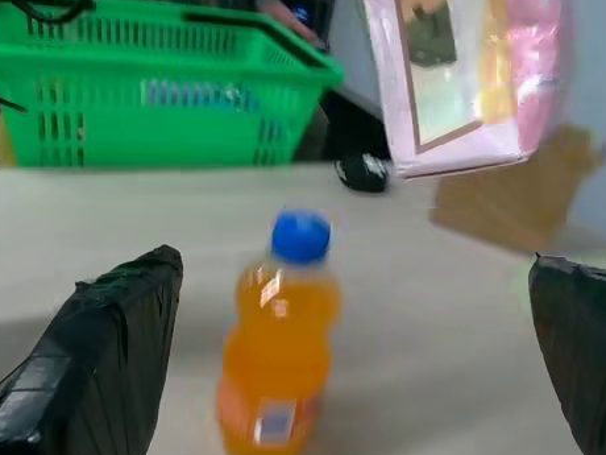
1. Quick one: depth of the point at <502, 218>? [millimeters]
565 mm
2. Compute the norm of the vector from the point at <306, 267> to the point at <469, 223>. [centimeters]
38.1 cm
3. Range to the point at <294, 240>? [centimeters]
24.5 cm
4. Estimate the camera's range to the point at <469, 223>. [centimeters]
58.4 cm
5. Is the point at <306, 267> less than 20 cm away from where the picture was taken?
No
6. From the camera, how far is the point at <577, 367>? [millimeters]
82 mm
